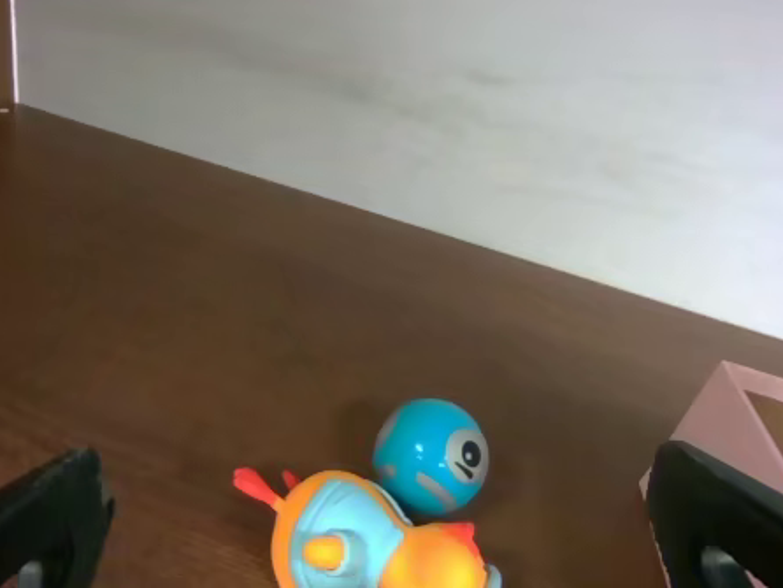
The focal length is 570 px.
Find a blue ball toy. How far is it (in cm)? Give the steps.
Location: (432, 457)
Opposite edges: (391, 415), (473, 497)
Apparent span = √((473 − 391)² + (497 − 415)²) = 116 px
Actual span ≈ 5.5 cm
Depth = focal length × actual span / apparent span = 570 × 5.5 / 116 = 27.0 cm
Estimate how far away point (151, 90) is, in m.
0.64
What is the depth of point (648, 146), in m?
0.55
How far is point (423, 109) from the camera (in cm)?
58.3
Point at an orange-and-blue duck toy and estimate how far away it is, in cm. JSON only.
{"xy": [367, 544], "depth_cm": 22.3}
